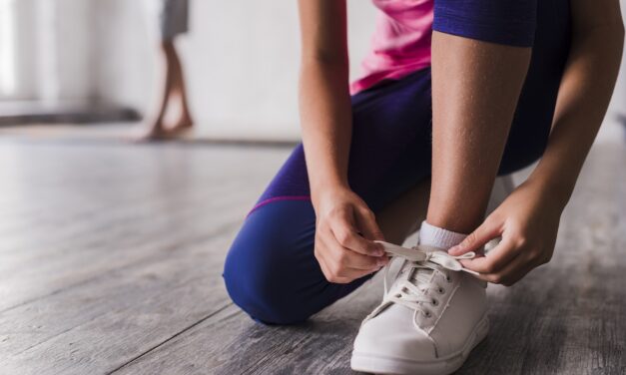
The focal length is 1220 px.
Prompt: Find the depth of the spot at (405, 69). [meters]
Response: 1.71 m

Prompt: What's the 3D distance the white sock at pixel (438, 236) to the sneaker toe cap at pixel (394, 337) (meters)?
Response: 0.14 m

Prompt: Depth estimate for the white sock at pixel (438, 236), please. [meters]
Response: 1.40 m

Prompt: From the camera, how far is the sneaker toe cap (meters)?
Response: 1.32 m

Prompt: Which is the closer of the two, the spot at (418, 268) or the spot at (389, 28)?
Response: the spot at (418, 268)

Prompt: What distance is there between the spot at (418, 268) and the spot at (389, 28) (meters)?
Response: 0.48 m

